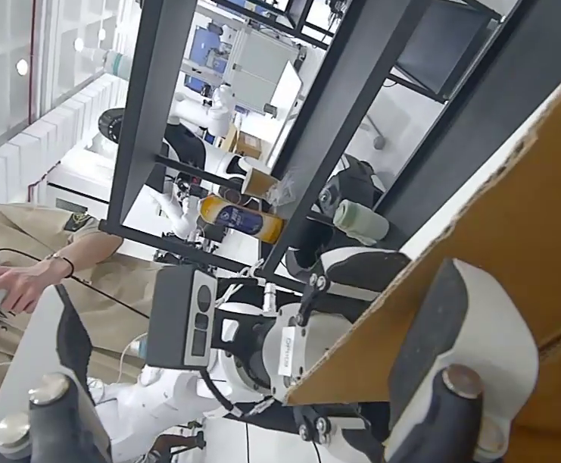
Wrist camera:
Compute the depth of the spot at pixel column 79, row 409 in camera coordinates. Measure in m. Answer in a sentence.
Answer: Looking through the camera, the spot at pixel column 79, row 409 is about 0.074 metres away.
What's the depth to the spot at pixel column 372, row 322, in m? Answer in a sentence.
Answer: Looking through the camera, the spot at pixel column 372, row 322 is about 0.153 metres away.
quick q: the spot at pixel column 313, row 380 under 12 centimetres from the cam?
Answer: no
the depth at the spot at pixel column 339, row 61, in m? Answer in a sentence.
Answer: The z-distance from the camera to the spot at pixel column 339, row 61 is 0.785 metres.
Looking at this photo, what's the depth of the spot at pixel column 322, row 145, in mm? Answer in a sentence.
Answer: The camera sees the spot at pixel column 322, row 145 at a depth of 671 millimetres.
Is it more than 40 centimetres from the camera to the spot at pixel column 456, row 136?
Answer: yes
